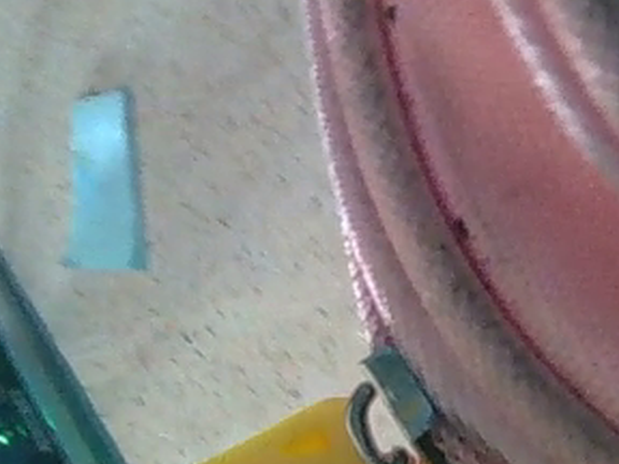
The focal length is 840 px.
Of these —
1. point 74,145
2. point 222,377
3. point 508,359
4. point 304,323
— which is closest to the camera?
point 508,359

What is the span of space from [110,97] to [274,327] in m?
0.135

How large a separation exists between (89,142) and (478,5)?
0.331 m

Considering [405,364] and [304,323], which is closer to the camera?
[405,364]

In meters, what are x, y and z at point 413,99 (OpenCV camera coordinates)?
(0.011, -0.013, 0.084)

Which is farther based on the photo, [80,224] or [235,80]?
[80,224]

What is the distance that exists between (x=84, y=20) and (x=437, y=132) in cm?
33.4

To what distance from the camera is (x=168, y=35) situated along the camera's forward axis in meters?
0.332

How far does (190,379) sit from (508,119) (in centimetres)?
28.9

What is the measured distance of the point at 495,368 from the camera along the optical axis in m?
0.074

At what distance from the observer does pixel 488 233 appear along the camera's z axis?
0.256 feet

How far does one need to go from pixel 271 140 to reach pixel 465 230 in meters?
0.214

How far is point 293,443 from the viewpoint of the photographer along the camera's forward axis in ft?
0.272

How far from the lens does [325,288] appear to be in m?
0.278

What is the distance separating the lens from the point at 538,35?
7.5 cm

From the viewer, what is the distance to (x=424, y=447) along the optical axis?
77 millimetres

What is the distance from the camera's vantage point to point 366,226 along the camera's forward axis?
0.086 m

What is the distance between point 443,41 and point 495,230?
2.0cm

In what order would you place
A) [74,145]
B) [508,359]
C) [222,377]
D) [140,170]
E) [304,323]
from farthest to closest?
[74,145]
[140,170]
[222,377]
[304,323]
[508,359]

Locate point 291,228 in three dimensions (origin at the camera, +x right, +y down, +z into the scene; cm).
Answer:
(-0.6, -0.2, 28.8)

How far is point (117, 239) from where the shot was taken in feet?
1.232

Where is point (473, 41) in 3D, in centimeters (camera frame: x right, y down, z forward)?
(1.6, -1.8, 8.0)

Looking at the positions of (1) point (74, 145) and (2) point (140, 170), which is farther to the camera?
(1) point (74, 145)
